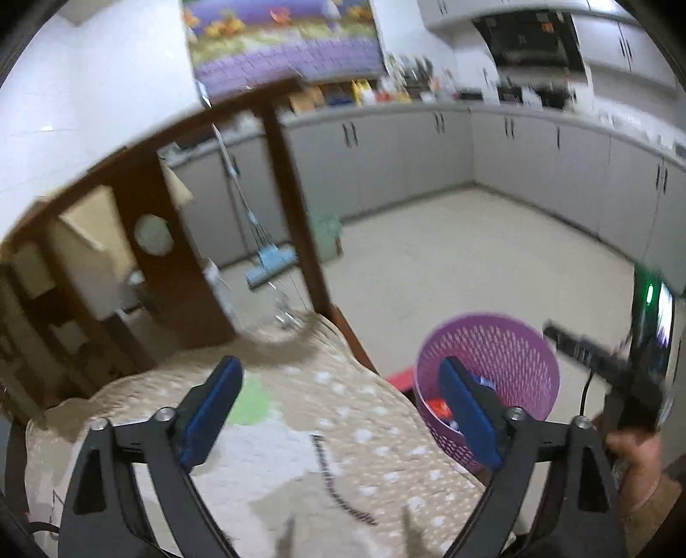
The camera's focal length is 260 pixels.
dist the chair cushion at pixel (x=343, y=447) to pixel (x=191, y=170)? (Unit: cm) Tell me briefly.
Around 149 centimeters.
How much is the distance from pixel (x=550, y=171) to pixel (x=316, y=121)? (Unit: cm) Tell me briefly.
It comes to 160 centimeters.
closer to camera: pixel (x=191, y=170) or the chair cushion at pixel (x=343, y=447)? Tell me briefly.
The chair cushion at pixel (x=343, y=447) is closest.
